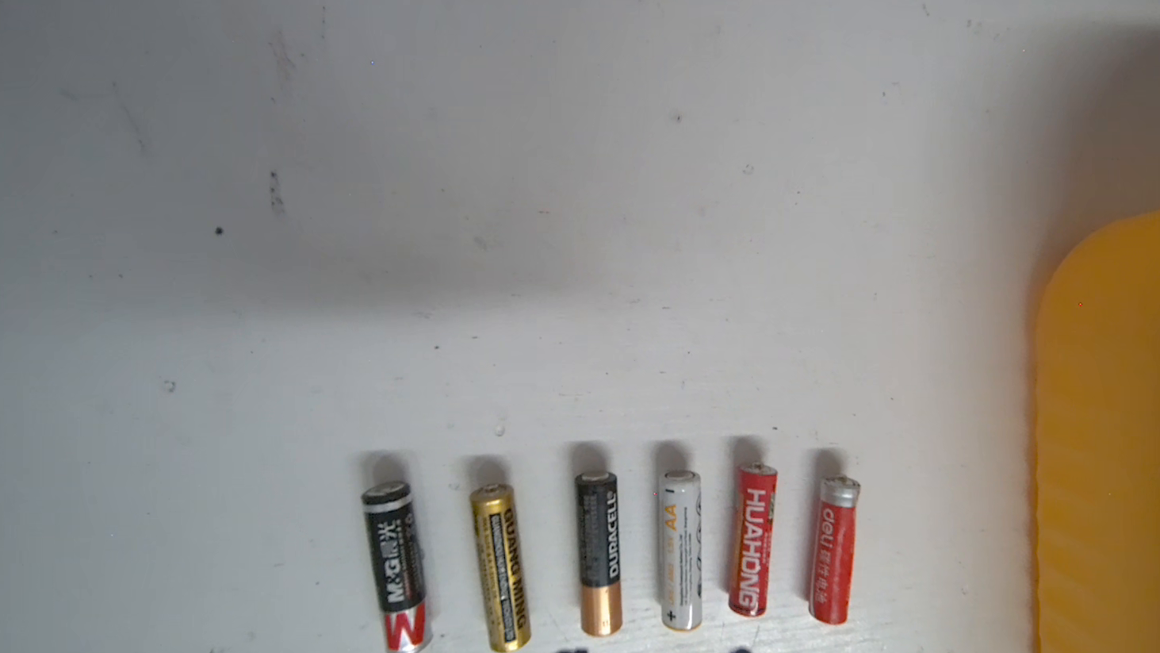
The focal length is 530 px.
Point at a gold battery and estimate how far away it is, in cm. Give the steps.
Position in the image: (491, 500)
Edges: (490, 484), (510, 651)
Size in pixels = √((510 - 490)² + (651 - 484)²) = 168 px
Physical size ≈ 5.0 cm
Depth = focal length × physical size / size in pixels = 530 × 5.0 / 168 = 15.8 cm
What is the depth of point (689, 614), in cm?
17.6
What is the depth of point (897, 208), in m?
0.191
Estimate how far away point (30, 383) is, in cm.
14.6
